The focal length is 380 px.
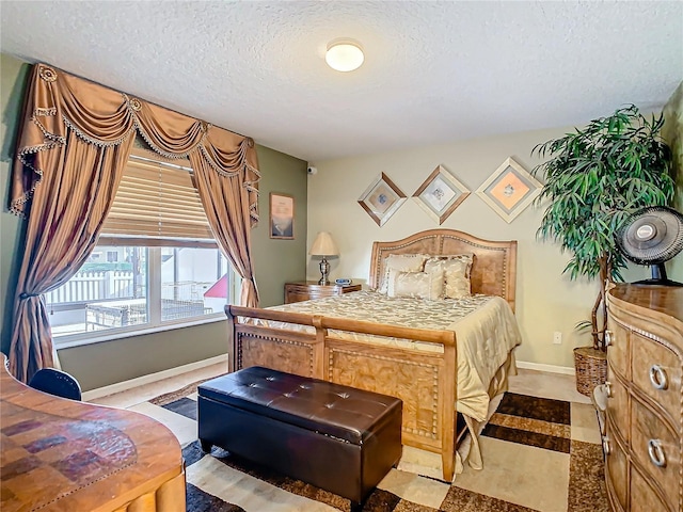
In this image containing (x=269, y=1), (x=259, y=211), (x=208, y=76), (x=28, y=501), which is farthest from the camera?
(x=259, y=211)

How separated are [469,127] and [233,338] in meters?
2.97

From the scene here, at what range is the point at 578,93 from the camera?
2971 millimetres

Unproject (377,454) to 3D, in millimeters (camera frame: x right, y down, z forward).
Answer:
(166, 926, 1776)

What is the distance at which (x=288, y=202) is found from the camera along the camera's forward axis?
197 inches

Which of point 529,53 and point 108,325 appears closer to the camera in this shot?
point 529,53

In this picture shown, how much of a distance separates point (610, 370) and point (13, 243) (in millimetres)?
3558

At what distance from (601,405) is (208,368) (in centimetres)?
334

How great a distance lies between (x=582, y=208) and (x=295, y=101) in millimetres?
2539

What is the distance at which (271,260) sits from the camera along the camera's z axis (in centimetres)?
474

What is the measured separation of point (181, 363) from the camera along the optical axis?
12.4 feet

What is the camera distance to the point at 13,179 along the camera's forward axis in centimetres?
254

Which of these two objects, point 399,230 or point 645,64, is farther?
point 399,230

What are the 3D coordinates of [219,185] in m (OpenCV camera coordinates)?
(-1.24, -0.72, 3.89)

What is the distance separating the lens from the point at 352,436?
1671mm

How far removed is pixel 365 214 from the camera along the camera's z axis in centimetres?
491

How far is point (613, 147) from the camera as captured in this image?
296 cm

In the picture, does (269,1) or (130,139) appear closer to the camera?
(269,1)

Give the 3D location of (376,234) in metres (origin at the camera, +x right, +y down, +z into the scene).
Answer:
(0.44, -0.28, 4.84)

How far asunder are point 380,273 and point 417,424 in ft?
8.64

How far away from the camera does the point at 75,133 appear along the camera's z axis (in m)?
2.76

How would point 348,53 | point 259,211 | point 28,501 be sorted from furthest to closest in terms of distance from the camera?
point 259,211 > point 348,53 > point 28,501

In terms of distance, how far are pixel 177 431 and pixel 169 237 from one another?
5.97 feet
